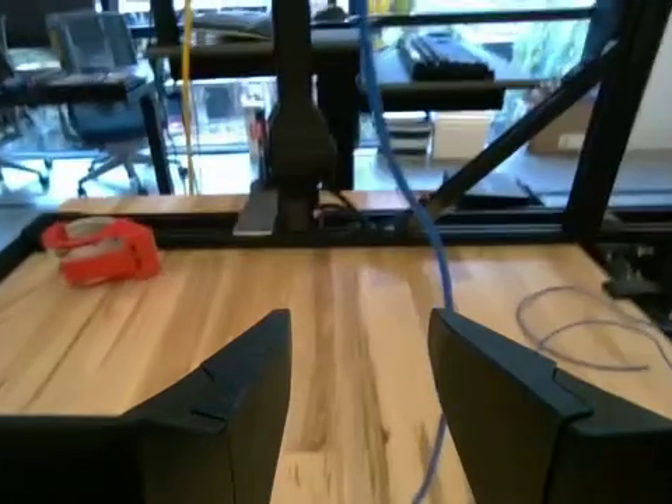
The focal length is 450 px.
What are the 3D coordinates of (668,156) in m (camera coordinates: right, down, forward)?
(2.236, -0.646, 3.171)

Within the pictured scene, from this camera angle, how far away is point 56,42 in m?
1.723

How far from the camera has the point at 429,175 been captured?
9.440ft

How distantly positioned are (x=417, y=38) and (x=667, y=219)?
810mm

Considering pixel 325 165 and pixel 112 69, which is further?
pixel 112 69

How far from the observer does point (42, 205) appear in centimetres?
273.6

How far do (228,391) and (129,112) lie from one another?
8.705ft

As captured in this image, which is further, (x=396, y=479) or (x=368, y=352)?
(x=368, y=352)

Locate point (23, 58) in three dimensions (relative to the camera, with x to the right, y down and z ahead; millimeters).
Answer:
(-1482, -919, 2048)

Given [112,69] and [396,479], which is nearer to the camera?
[396,479]

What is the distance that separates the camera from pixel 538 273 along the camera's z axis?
0.539m

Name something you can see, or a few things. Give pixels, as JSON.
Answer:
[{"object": "hanging cord", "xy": [443, 266]}]

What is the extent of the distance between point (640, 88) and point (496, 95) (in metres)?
0.422

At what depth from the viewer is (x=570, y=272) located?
54.1 centimetres

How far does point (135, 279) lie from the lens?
0.529 meters

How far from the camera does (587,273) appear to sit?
0.538 meters

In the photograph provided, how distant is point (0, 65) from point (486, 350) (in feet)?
7.606

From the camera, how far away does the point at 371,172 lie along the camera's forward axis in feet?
9.470
